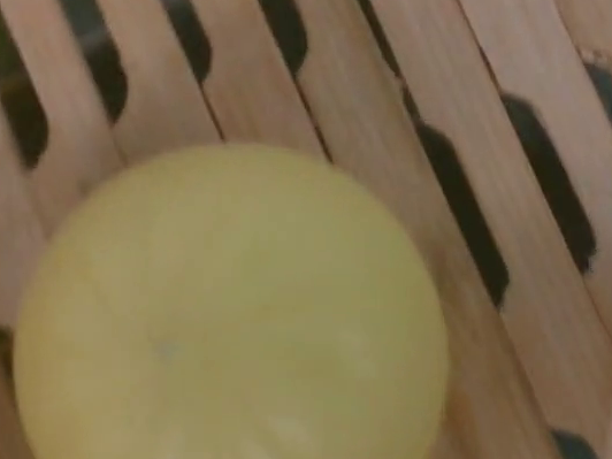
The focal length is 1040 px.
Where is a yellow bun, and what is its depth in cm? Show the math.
Pixel: (230, 349)
Opposite edges: (33, 447), (431, 282)
Apparent size = sqrt((431 - 33)^2 + (447 - 282)^2) = 431 px
Real size ≈ 5.3 cm
Distance = focal length * real size / apparent size = 1040 * 5.3 / 431 = 12.8 cm
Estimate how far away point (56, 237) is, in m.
0.132
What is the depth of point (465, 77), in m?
0.159
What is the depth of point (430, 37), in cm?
16.0
